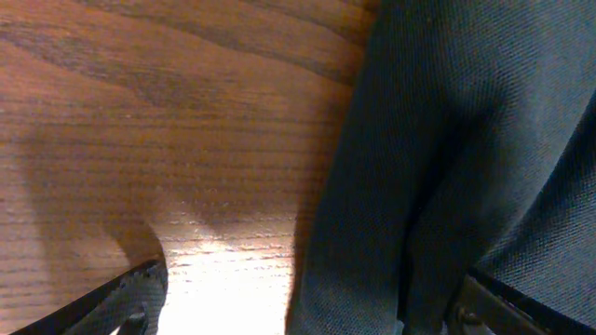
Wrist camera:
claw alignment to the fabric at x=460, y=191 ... right 2.1 inches, up 0.8 inches
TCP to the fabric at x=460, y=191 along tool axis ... 0.6 inches
